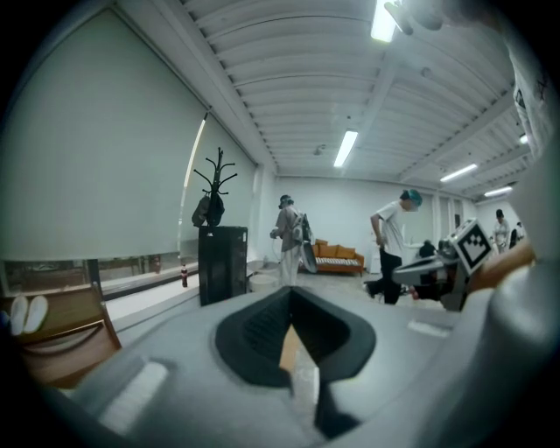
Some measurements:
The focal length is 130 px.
**If you measured from the camera, would the point at (347, 131) or the point at (168, 255) be closer?**
the point at (168, 255)

**Estimate the distance that separates the point at (343, 285) and the point at (339, 129).**
about 2.94 meters

**How far off is the point at (343, 285) from whoever took this picture?**
about 2.33 meters

**Distance of the point at (271, 263) from the lens?**
about 2.30 meters

